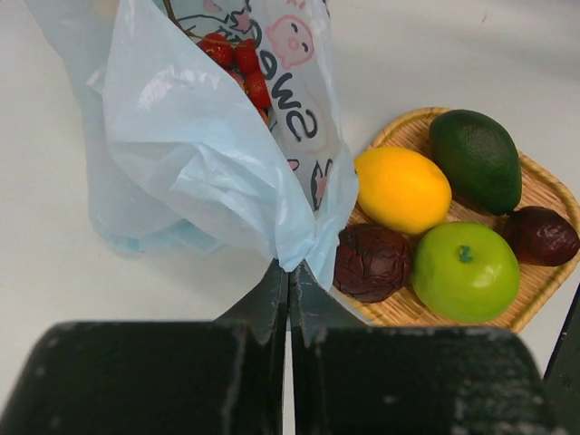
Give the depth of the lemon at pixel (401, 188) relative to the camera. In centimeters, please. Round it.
27 centimetres.
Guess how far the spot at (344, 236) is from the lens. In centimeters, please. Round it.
28 centimetres.
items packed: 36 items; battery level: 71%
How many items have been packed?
36 items have been packed.
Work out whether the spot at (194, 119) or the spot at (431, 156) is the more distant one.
The spot at (431, 156).
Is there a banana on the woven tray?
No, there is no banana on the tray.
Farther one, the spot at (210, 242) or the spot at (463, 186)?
The spot at (210, 242).
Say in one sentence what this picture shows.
A black gripper is holding the edge of a pale blue and clear plastic bag with small red items inside, beside a woven tray of fruit on a white surface.
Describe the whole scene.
A dark two-fingered gripper reaches in from the bottom of the view and pinches a light blue plastic bag with a clear, printed panel and small red items inside. To the right, a woven tray holds a yellow lemon-like fruit, a green apple, a dark green avocado-like fruit and two dark reddish-brown items. Everything rests on a plain white surface.
